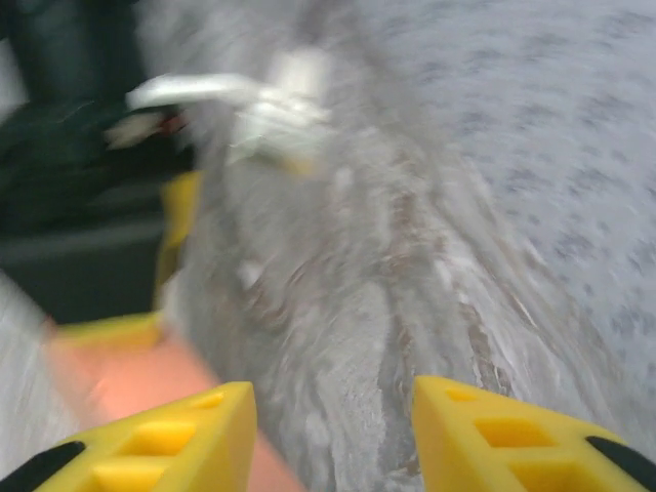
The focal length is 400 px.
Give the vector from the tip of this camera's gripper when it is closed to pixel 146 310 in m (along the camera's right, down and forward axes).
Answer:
(-0.066, -0.013, 0.048)

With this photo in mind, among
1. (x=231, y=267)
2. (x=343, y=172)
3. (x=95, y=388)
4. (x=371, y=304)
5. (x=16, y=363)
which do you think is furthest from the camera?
(x=343, y=172)

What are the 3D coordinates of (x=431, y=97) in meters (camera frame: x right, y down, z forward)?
(0.168, -0.246, 0.661)

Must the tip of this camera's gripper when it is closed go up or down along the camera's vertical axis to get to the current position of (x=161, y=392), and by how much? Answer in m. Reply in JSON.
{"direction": "down", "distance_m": 0.026}

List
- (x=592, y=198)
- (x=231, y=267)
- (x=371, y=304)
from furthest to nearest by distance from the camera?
(x=592, y=198) > (x=371, y=304) > (x=231, y=267)

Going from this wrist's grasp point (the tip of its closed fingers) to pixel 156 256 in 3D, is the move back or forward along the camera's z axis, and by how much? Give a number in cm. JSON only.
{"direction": "forward", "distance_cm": 4.1}

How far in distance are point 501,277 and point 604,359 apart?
0.161m

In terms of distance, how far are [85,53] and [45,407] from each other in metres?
0.201

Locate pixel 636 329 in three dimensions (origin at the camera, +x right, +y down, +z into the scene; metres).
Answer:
(0.381, 0.103, 0.493)

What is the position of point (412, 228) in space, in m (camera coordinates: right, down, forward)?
(0.096, -0.021, 0.463)

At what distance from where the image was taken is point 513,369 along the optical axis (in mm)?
408

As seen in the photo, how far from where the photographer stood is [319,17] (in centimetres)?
66.1

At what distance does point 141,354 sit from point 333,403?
0.175 m

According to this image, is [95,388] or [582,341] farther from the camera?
[582,341]

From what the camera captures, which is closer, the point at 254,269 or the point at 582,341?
the point at 254,269

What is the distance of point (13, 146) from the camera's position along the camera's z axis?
0.123 m

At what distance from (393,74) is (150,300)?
0.629 m

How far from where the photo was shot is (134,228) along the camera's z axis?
5.13 inches

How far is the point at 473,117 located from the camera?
0.609 m

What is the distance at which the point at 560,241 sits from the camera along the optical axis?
1.784ft

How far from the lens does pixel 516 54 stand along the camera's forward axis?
1.786 ft

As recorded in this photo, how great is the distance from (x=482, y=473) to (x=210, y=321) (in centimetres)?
26.9

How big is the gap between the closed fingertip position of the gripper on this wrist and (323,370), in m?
0.233

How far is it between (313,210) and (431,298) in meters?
0.152

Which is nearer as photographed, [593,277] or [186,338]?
[186,338]

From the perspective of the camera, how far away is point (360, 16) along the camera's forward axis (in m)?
0.739

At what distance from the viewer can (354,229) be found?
0.421 meters
